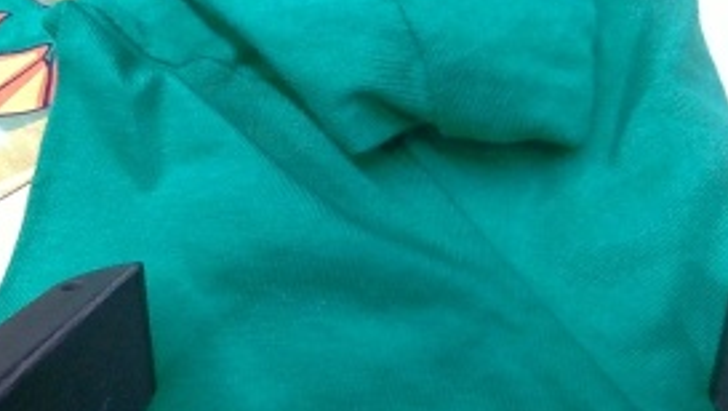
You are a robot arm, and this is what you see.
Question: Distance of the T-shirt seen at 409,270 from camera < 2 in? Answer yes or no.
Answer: no

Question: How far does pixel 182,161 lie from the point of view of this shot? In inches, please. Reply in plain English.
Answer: From where the picture was taken, pixel 182,161 is about 3.7 in away.

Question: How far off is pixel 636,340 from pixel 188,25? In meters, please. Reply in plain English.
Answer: From pixel 188,25 to pixel 636,340 it is 0.093 m.

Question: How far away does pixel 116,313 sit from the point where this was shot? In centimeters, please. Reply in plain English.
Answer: The camera is separated from pixel 116,313 by 7.1 cm.

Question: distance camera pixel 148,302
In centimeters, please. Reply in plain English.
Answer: The estimated depth of pixel 148,302 from the camera is 8.6 cm.

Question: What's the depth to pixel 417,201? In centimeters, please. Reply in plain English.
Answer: From the viewpoint of this photo, pixel 417,201 is 9.1 cm away.

